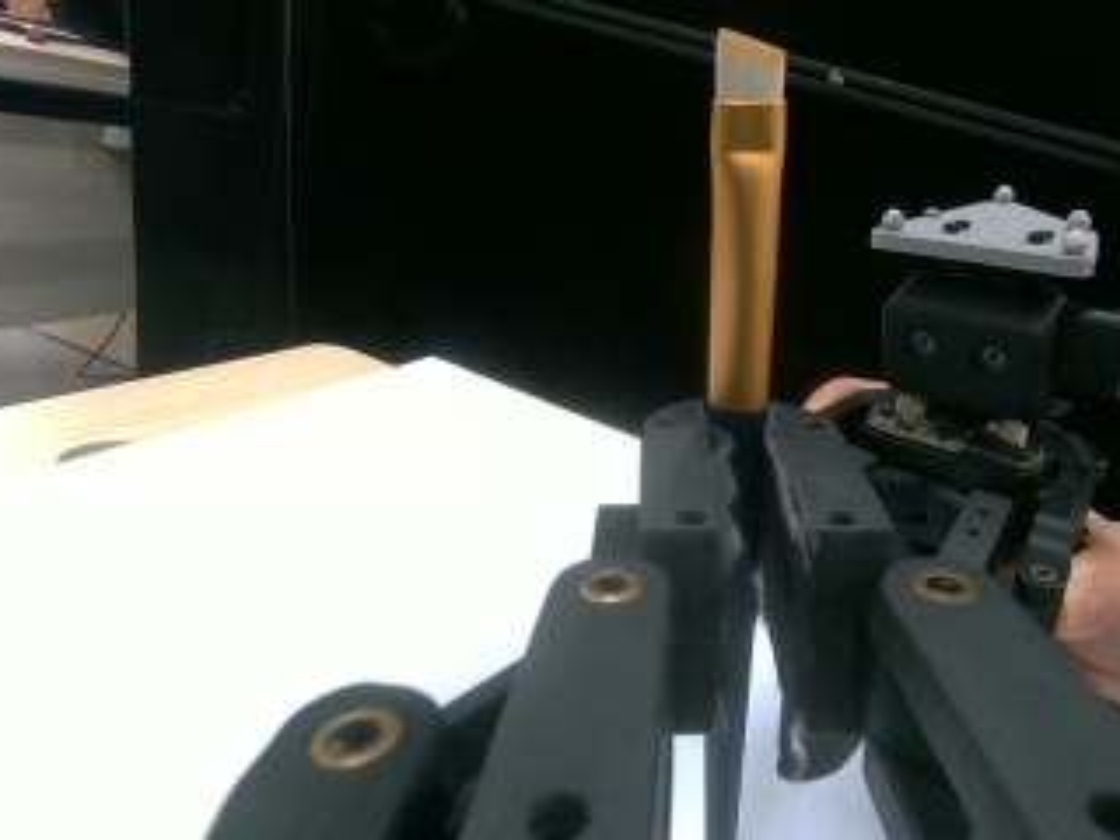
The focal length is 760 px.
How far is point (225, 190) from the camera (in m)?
1.253
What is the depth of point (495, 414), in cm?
54.6
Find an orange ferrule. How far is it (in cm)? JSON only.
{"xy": [743, 264], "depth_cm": 9.4}
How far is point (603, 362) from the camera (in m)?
1.326
